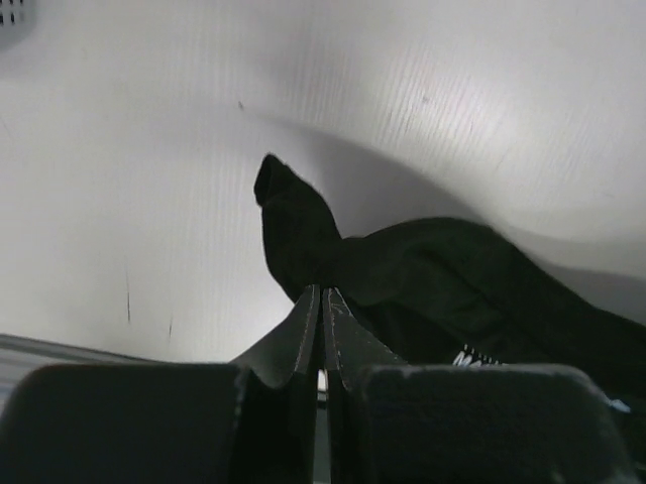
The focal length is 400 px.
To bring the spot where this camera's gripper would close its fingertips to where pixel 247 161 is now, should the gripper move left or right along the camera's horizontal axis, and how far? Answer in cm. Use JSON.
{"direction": "left", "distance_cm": 5.9}

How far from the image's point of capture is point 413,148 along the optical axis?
301mm

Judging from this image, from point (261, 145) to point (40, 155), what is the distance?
0.174 metres

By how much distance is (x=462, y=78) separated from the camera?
27.8 centimetres

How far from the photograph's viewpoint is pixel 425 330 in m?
0.318

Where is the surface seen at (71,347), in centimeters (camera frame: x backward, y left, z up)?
(-39.3, 25.5, -9.9)

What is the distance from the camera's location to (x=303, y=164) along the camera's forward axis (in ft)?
1.009

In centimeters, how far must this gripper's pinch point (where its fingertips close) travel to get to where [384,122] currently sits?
18.6

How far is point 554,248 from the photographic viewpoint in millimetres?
338

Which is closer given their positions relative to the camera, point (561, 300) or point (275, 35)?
point (275, 35)

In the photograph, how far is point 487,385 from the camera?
3.2 cm

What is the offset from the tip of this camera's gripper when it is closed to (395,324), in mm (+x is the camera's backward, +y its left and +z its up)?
(-166, -57, -43)

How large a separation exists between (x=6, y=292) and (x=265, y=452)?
428 millimetres

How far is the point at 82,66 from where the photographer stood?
27.7 centimetres

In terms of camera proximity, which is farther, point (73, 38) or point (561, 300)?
point (561, 300)

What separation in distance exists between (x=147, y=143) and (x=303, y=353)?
27.4cm

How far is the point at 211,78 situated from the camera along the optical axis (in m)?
0.280

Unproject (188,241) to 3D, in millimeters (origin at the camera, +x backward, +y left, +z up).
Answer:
(-339, 118, 6)

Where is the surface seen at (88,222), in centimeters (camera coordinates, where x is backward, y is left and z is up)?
(-33.0, 19.9, 2.2)

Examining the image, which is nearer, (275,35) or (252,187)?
(275,35)

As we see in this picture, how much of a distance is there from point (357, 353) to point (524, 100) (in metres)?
0.275

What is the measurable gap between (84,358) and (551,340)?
44.1 centimetres

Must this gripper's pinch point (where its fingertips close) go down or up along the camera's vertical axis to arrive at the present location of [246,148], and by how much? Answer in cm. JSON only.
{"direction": "up", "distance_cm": 9.3}

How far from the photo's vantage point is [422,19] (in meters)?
0.262

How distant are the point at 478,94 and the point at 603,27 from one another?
0.284ft
